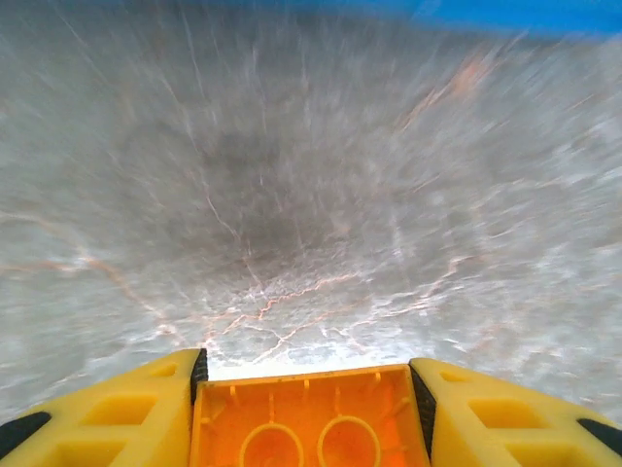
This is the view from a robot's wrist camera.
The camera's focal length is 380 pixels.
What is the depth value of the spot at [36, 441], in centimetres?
5.5 centimetres
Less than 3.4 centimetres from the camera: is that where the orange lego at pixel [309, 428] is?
no
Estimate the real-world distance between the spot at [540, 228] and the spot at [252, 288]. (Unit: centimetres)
12.3 centimetres
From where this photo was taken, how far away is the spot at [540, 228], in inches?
6.3 inches
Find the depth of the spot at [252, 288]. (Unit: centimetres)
14.4 centimetres
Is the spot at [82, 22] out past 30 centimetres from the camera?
no
